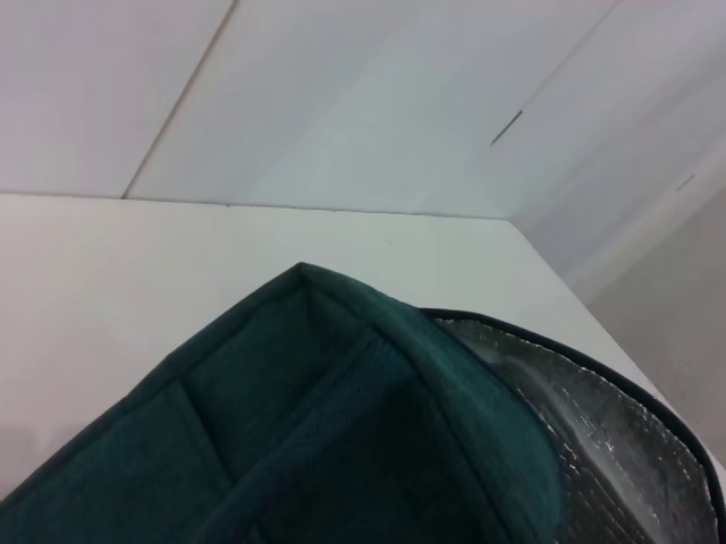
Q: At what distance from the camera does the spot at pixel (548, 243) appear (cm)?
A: 112.2 cm
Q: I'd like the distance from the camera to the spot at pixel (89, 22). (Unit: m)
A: 0.346 m
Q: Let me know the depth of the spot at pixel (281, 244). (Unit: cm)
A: 55.3 cm
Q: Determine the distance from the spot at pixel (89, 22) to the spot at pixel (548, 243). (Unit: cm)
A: 89.7 cm
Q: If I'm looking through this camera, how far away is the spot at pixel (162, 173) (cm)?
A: 46.7 cm
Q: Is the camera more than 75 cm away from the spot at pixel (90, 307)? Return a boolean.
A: false
